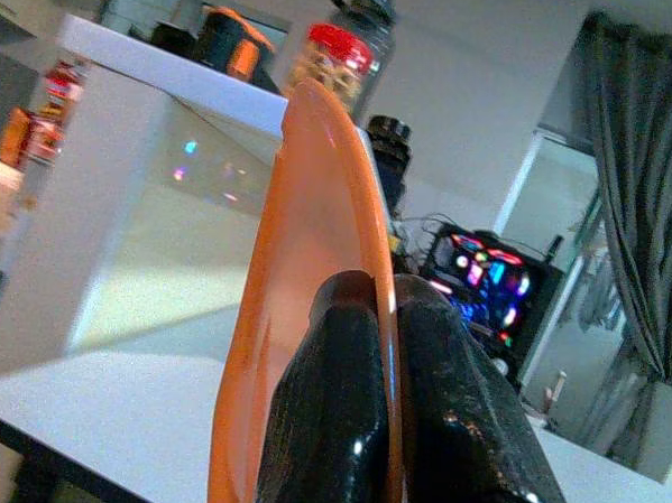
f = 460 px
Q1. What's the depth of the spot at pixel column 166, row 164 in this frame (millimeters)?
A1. 468 mm

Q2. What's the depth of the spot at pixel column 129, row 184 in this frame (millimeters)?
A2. 429 mm

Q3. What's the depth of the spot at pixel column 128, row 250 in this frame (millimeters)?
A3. 467 mm

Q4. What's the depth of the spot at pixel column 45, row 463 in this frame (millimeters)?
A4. 304 mm

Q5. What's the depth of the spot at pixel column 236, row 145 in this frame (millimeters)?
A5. 586 mm

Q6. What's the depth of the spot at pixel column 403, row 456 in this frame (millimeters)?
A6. 62 mm

